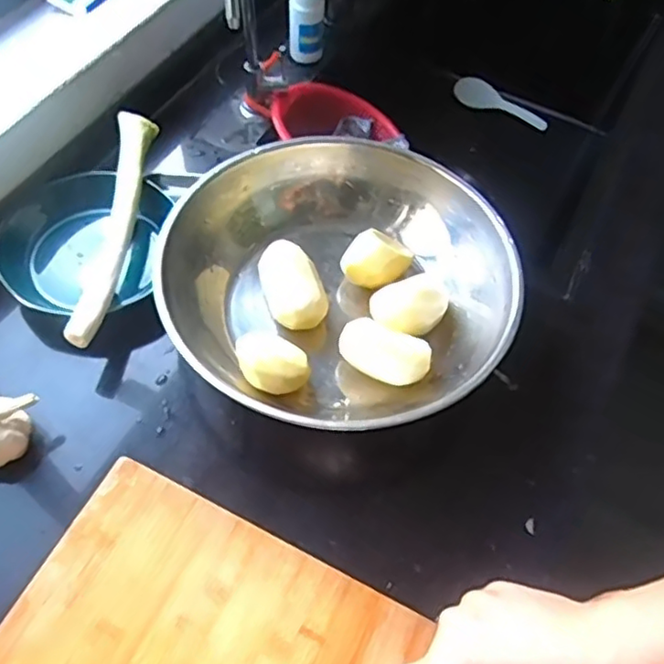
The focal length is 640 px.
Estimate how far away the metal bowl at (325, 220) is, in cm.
58.2
